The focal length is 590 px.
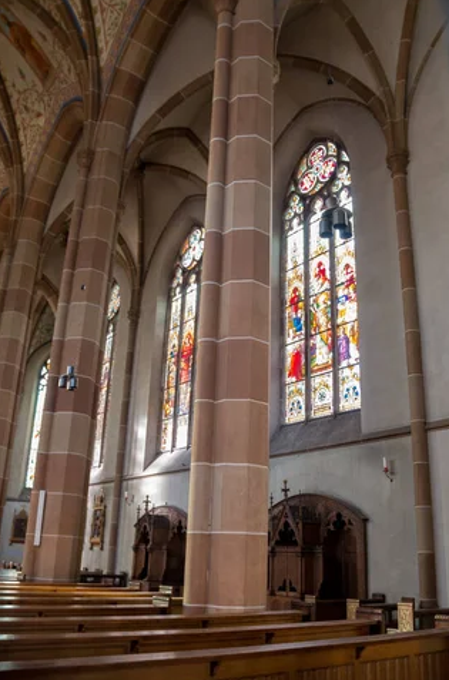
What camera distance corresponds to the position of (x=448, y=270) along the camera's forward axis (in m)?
9.75

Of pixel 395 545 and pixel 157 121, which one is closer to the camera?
pixel 395 545

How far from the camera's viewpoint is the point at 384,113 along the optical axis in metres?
11.3

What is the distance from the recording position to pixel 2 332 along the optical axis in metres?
13.6

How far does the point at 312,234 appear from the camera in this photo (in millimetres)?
13309

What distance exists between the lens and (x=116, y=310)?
19918 mm

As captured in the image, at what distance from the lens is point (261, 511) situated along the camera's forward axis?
20.1ft

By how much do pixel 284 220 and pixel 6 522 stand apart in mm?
16522

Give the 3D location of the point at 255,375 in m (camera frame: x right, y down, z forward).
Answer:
(0.35, 0.39, 6.47)

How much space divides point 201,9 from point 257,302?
792 cm

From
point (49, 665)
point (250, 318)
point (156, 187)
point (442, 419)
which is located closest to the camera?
point (49, 665)

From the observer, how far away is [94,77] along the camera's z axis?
1218cm

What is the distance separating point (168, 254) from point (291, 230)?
5.10 m

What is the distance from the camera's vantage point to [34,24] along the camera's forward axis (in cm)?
1321

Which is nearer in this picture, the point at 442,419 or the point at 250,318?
the point at 250,318

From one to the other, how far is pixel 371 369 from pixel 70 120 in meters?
9.08

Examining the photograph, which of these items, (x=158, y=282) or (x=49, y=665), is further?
(x=158, y=282)

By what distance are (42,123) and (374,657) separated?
14.2 m

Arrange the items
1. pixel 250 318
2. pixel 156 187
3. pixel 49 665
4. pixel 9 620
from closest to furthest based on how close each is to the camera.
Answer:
pixel 49 665, pixel 9 620, pixel 250 318, pixel 156 187

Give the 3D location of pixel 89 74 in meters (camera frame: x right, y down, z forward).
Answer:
(-2.75, -5.39, 12.19)

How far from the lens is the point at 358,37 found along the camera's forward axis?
451 inches

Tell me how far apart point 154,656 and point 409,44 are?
445 inches

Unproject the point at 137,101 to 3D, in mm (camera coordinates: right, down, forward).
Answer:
(-1752, -4802, 12056)
